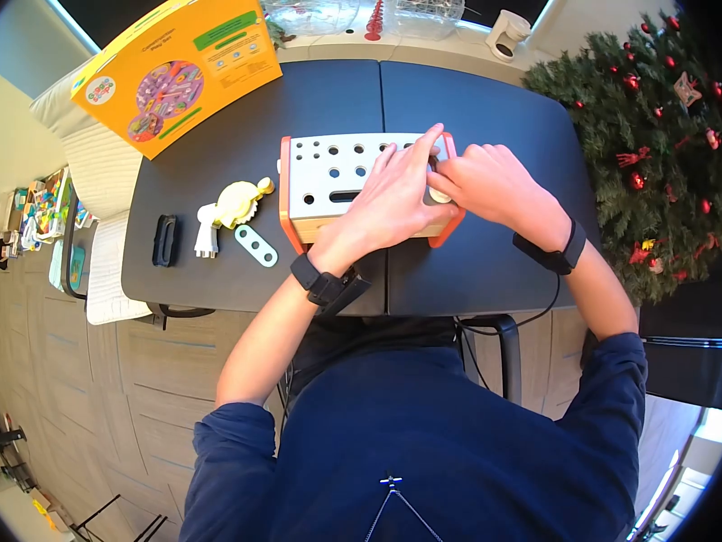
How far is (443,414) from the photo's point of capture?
0.333 metres

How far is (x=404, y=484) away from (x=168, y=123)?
2.503 ft

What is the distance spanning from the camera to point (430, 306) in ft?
1.671

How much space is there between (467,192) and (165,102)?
0.593 metres

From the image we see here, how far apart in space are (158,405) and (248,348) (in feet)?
4.586

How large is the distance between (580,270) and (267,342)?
351 millimetres

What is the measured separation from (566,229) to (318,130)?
479mm

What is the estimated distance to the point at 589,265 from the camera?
0.232 meters

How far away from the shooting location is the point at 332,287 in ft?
0.944

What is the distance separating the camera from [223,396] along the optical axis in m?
0.273

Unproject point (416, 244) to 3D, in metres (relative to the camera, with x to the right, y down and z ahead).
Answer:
(0.102, -0.047, 0.500)

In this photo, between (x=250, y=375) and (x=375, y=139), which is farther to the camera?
(x=375, y=139)

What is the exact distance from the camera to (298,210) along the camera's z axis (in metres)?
0.345

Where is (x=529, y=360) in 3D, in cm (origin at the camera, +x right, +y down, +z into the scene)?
(90.5, 47.5, 122.3)

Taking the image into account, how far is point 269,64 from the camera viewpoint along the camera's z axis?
47.6cm

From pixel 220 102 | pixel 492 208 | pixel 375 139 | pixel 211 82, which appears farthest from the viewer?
pixel 220 102

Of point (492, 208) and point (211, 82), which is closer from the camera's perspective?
point (492, 208)

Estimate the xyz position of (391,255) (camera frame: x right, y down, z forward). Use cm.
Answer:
(5.5, -2.8, 50.0)

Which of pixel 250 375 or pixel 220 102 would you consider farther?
pixel 220 102

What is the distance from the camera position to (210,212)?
1.499 ft

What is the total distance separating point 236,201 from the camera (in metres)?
0.459

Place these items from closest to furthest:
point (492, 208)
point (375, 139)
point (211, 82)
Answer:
point (492, 208), point (375, 139), point (211, 82)

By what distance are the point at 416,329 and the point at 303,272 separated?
0.388 m
